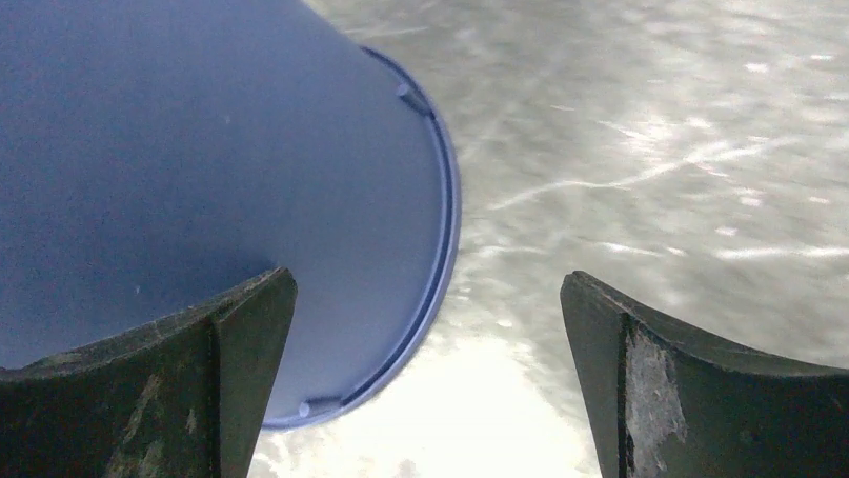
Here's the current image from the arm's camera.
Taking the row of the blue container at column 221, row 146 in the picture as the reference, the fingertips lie below it.
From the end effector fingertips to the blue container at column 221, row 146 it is 73 millimeters.
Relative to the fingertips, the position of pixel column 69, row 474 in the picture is lower.
